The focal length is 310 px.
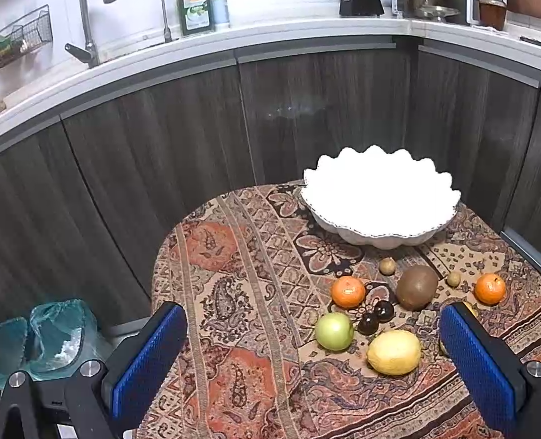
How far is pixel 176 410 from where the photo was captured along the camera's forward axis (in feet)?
1.021

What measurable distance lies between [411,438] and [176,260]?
0.449 meters

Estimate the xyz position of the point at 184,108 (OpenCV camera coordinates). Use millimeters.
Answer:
(-186, -231, 601)

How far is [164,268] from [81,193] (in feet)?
1.060

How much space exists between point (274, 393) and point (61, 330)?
825 mm

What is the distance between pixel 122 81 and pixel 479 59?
2.356 feet

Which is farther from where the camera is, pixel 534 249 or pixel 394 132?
pixel 394 132

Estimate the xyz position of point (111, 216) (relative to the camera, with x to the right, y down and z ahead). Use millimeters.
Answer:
(-393, -7, 685)

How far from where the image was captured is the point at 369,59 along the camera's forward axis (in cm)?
64.0

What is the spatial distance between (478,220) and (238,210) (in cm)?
47.6

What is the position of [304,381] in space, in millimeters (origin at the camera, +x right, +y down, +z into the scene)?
(35, 191, 325)

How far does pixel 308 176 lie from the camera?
56.3cm

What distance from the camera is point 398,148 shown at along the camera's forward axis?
823 millimetres

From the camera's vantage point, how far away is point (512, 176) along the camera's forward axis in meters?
0.469

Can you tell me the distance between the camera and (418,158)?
30.20 inches

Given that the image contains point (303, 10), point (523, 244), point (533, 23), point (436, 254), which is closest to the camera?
point (436, 254)

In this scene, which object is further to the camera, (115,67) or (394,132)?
(394,132)

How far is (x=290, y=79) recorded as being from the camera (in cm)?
62.8

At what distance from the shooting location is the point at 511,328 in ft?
1.003

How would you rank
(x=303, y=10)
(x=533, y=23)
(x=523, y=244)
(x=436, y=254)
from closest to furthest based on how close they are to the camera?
1. (x=436, y=254)
2. (x=523, y=244)
3. (x=533, y=23)
4. (x=303, y=10)

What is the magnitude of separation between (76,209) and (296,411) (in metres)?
0.653

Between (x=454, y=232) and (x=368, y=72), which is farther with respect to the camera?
(x=368, y=72)

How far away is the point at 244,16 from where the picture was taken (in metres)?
0.960
